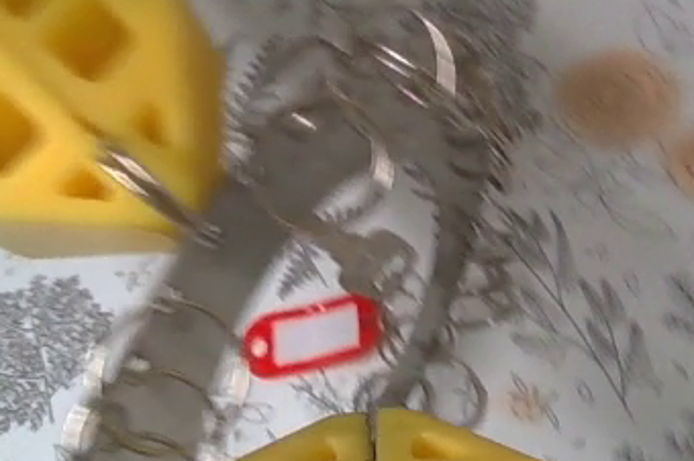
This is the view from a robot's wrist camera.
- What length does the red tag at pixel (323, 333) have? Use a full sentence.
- Physically, the red tag at pixel (323, 333) is about 0.046 meters in length.
